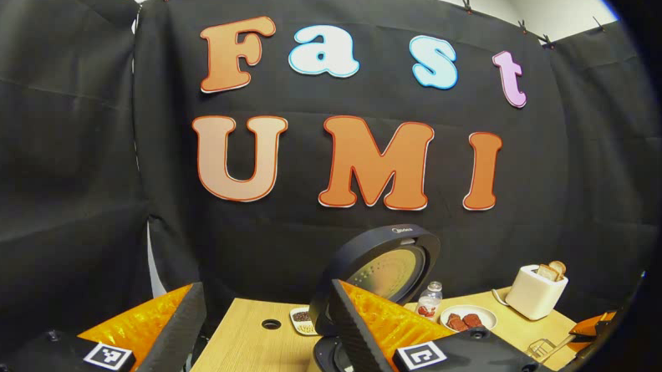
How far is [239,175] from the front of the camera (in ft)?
2.625

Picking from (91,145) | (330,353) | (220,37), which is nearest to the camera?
(330,353)

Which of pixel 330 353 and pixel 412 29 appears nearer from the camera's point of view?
pixel 330 353

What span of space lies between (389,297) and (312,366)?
0.206 m

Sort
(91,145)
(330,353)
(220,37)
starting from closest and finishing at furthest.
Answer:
(330,353), (91,145), (220,37)

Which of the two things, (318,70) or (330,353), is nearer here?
(330,353)

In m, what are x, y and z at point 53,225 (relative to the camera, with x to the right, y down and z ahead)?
(-0.611, 0.116, 0.350)

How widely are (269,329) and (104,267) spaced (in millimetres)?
523

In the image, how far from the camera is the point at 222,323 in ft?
2.063

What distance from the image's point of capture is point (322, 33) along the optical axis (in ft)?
2.487

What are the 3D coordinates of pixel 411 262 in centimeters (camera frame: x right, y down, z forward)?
(14.9, 15.0, 44.5)

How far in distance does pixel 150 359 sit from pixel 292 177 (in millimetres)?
751

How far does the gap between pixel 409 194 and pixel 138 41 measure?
3.815 feet

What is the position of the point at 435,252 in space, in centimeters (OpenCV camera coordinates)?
(18.9, 13.0, 43.8)

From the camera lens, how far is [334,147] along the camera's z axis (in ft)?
2.610

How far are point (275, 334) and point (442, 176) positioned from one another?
73.0cm

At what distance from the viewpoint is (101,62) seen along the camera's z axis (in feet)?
1.684

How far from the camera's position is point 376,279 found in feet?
1.379

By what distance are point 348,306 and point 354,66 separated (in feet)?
2.701

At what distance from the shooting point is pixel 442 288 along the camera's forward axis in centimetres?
86.1

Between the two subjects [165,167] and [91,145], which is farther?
[165,167]

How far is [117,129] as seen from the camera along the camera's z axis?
0.635m

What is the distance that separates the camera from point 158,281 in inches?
31.88
